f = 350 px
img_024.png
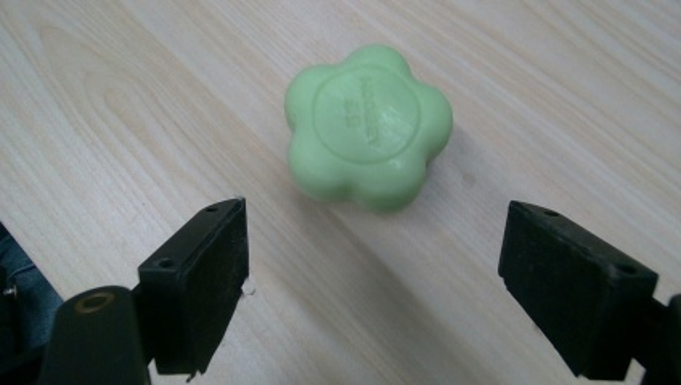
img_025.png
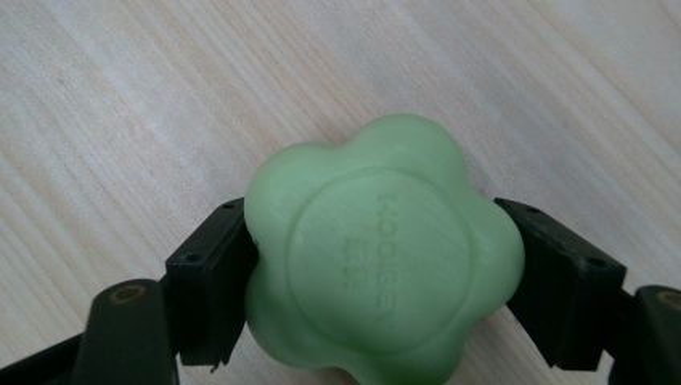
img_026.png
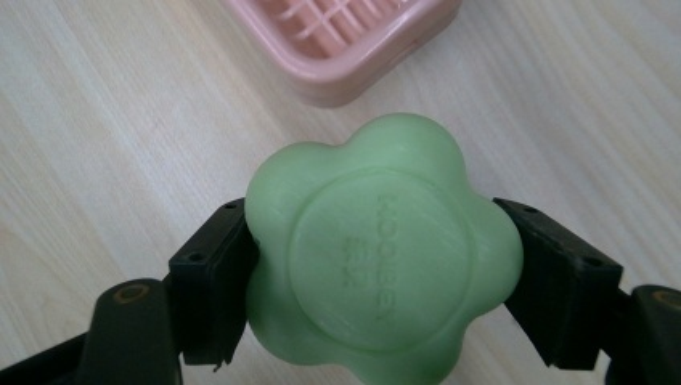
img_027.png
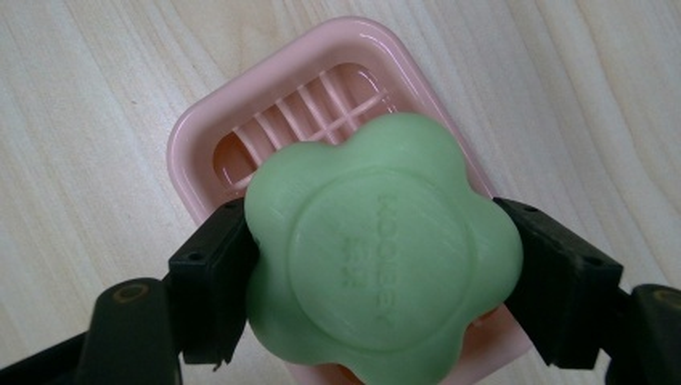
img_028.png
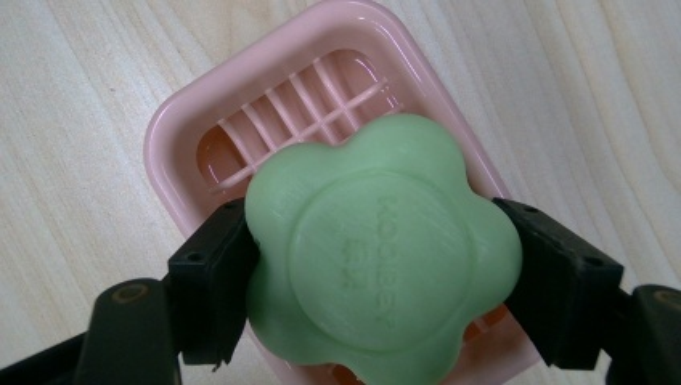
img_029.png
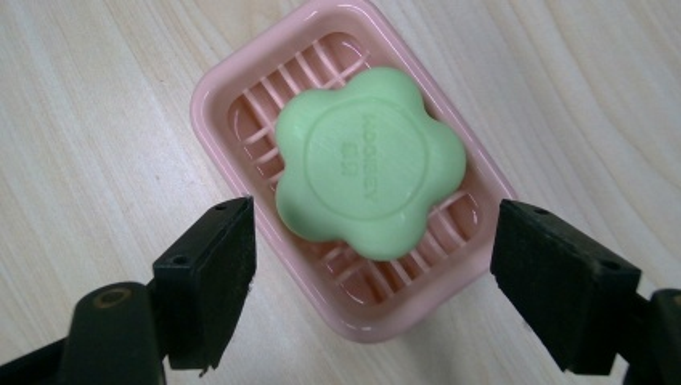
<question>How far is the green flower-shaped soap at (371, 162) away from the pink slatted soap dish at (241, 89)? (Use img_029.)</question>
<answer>approximately 65 mm</answer>
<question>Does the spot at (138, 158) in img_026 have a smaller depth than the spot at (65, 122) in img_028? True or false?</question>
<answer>false</answer>
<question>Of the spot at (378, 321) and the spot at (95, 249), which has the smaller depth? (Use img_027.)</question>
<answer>the spot at (378, 321)</answer>
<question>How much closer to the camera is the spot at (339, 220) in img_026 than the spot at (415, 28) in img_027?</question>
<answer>70 mm</answer>
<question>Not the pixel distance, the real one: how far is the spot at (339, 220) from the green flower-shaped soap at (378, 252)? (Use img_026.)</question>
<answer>approximately 10 mm</answer>
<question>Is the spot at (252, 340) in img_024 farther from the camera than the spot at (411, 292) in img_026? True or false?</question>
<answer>true</answer>
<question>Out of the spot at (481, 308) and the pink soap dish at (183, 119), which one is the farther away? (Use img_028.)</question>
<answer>the pink soap dish at (183, 119)</answer>
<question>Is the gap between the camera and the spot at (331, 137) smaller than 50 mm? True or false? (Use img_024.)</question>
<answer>false</answer>
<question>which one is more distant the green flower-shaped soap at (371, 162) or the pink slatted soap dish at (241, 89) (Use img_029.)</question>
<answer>the pink slatted soap dish</answer>
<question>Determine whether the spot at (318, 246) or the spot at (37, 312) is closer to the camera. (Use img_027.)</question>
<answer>the spot at (318, 246)</answer>
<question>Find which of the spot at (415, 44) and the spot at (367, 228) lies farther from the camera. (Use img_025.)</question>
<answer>the spot at (415, 44)</answer>
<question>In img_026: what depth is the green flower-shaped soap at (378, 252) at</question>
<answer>approximately 68 mm</answer>
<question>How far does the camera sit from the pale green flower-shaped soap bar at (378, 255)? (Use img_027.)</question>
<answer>approximately 69 mm</answer>
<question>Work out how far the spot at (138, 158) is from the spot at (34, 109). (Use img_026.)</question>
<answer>approximately 52 mm</answer>
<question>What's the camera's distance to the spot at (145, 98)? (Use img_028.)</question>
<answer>approximately 129 mm</answer>
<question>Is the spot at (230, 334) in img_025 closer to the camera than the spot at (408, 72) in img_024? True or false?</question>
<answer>true</answer>
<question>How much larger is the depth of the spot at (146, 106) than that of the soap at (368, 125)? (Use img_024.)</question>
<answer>approximately 40 mm</answer>
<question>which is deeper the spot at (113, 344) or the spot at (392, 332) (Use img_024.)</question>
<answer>the spot at (392, 332)</answer>
